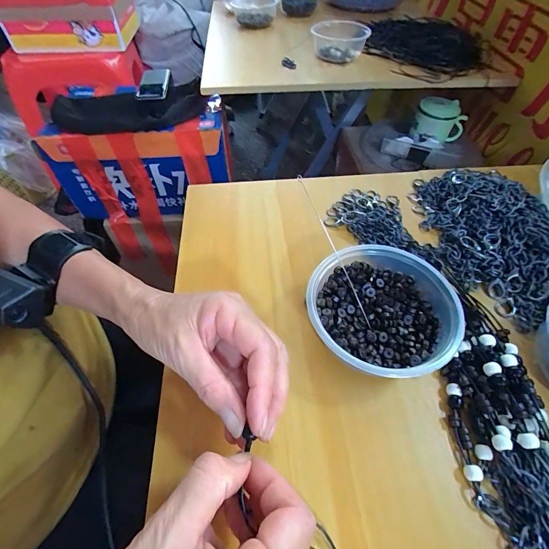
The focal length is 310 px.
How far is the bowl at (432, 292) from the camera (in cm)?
25.2
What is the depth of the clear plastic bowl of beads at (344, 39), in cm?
63.4
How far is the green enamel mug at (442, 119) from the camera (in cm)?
66.0
